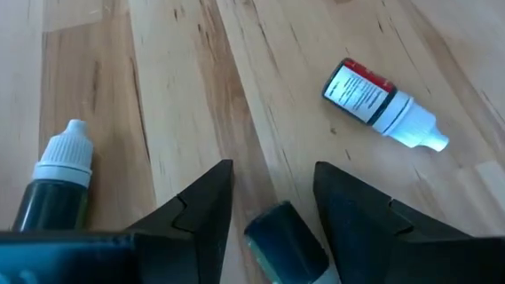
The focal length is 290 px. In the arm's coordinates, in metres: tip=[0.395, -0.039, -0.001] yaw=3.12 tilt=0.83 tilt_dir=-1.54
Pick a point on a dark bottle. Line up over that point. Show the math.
Dark bottle: pixel (277, 236)
Spot straight below the gripper: (279, 178)
Error right in the picture ≈ -0.002 m
Error up in the picture ≈ -0.023 m
Picture right, in the arm's axes = (cos(yaw), sin(yaw)) = (cos(3.12), sin(3.12)) = (-1.000, 0.022)
Picture up, in the arm's axes = (-sin(yaw), cos(yaw)) = (-0.022, -1.000)
Move = error right * picture right + error up * picture up = -0.002 * (-1.000, 0.022) + (-0.023) * (-0.022, -1.000) = (0.003, 0.023) m
New position = tip + move = (0.395, -0.039) + (0.003, 0.023) = (0.398, -0.016) m
Distance to move = sqrt(0.003^2 + 0.023^2) = 0.023 m
Lined up before moving (within 0.02 m)? 0.023 >= 0.02, so no
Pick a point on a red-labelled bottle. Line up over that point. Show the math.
Red-labelled bottle: pixel (380, 106)
Spot straight below the gripper: (279, 178)
Error right in the picture ≈ 0.035 m
Error up in the picture ≈ 0.018 m
Picture right, in the arm's axes = (cos(yaw), sin(yaw)) = (cos(3.12), sin(3.12)) = (-1.000, 0.022)
Picture up, in the arm's axes = (-sin(yaw), cos(yaw)) = (-0.022, -1.000)
Move = error right * picture right + error up * picture up = 0.035 * (-1.000, 0.022) + 0.018 * (-0.022, -1.000) = (-0.035, -0.017) m
New position = tip + move = (0.395, -0.039) + (-0.035, -0.017) = (0.360, -0.056) m
Distance to move = sqrt((-0.035)^2 + (-0.017)^2) = 0.039 m
Lined up before moving (within 0.02 m)? 0.039 >= 0.02, so no
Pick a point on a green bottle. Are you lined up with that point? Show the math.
Green bottle: pixel (51, 185)
Spot straight below the gripper: (279, 178)
Error right in the picture ≈ -0.072 m
Error up in the picture ≈ -0.009 m
Picture right, in the arm's axes = (cos(yaw), sin(yaw)) = (cos(3.12), sin(3.12)) = (-1.000, 0.022)
Picture up, in the arm's axes = (-sin(yaw), cos(yaw)) = (-0.022, -1.000)
Move = error right * picture right + error up * picture up = -0.072 * (-1.000, 0.022) + (-0.009) * (-0.022, -1.000) = (0.072, 0.007) m
New position = tip + move = (0.395, -0.039) + (0.072, 0.007) = (0.467, -0.032) m
Distance to move = sqrt(0.072^2 + 0.007^2) = 0.072 m
Lined up (within 0.02 m)? 0.072 >= 0.02, so no
